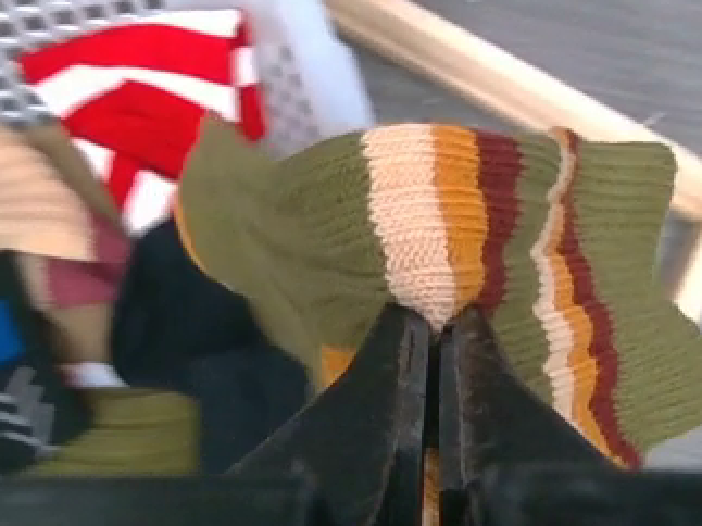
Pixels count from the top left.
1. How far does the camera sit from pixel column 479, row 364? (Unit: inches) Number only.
4.4
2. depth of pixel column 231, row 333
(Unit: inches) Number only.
13.6
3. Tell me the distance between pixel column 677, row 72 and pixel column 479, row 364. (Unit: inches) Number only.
15.0
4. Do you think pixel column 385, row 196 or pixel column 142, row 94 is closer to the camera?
pixel column 385, row 196
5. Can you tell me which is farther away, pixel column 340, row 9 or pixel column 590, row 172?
pixel column 340, row 9
